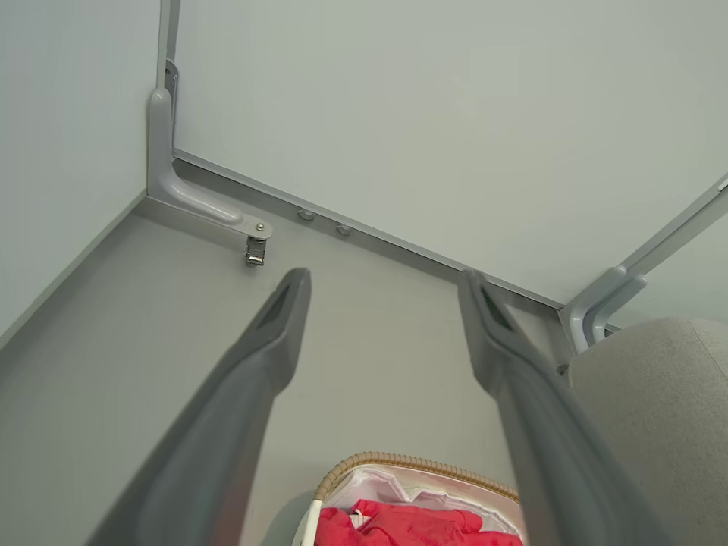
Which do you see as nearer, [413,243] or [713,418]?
[713,418]

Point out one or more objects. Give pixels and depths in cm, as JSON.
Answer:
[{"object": "clothing", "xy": [412, 526], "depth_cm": 36.2}]

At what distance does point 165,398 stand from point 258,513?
188 mm

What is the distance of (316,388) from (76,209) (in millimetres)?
398

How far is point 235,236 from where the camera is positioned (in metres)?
0.69

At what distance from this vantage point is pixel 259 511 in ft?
1.50

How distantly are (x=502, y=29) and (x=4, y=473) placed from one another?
2.666 feet

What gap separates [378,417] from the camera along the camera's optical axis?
59.4cm

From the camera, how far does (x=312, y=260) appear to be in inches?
29.79

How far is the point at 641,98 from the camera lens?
0.55 meters

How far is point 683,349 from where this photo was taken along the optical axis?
51.4 cm

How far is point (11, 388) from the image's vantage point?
1.419 feet

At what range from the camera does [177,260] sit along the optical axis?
63.2 centimetres

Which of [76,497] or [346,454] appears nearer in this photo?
[76,497]

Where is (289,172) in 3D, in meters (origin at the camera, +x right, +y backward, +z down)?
(-0.140, -0.698, -0.190)

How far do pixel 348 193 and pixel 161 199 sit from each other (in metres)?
0.32

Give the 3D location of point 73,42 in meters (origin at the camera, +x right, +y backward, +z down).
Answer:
(-0.262, -0.319, -0.208)

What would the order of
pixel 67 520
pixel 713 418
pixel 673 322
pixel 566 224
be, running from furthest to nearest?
pixel 566 224 → pixel 673 322 → pixel 713 418 → pixel 67 520
